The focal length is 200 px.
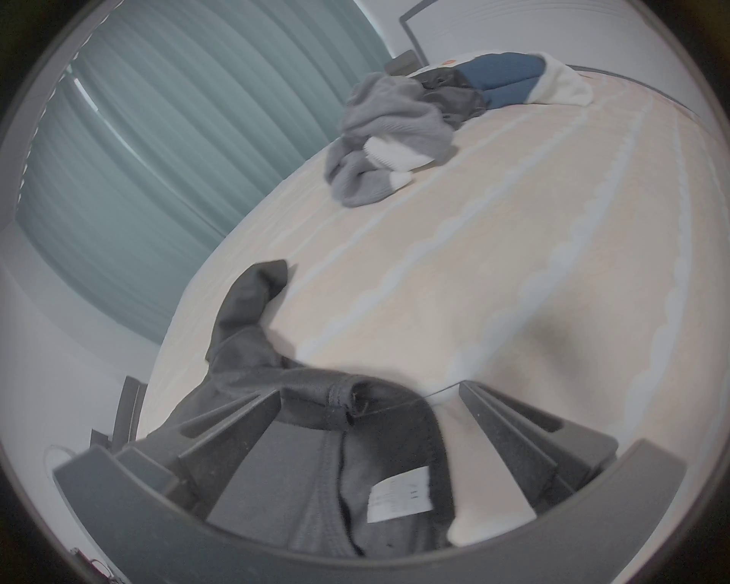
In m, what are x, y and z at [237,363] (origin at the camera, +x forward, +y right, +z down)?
(0.136, -0.102, 0.056)

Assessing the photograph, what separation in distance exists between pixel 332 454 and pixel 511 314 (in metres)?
0.120

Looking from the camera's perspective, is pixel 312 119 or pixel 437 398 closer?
pixel 437 398

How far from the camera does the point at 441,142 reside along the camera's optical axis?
170mm

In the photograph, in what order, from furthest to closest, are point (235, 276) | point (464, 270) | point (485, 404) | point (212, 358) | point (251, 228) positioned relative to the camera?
1. point (251, 228)
2. point (235, 276)
3. point (212, 358)
4. point (464, 270)
5. point (485, 404)

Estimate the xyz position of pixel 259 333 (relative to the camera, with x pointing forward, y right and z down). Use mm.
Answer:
(162, -94, 36)

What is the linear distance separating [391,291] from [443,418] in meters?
0.083

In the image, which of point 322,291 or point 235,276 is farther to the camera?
point 235,276

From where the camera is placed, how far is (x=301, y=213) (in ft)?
1.073

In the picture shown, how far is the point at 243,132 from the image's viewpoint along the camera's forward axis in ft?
2.852

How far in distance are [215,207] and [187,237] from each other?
0.335 m

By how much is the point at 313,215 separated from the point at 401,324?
0.797 feet

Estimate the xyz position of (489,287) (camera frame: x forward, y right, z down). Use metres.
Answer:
(0.099, 0.069, -0.003)

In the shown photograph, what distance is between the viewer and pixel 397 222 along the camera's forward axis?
17.1 cm

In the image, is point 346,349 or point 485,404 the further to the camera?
point 346,349

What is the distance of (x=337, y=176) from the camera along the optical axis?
0.257 meters

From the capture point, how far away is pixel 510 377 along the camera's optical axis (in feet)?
0.235

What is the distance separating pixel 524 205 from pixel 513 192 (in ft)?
0.062

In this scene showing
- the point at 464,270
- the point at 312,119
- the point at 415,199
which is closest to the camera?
the point at 464,270

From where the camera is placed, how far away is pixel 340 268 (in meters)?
0.175

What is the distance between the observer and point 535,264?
89 mm

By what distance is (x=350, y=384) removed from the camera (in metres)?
0.090

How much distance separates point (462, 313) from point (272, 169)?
1.437 metres
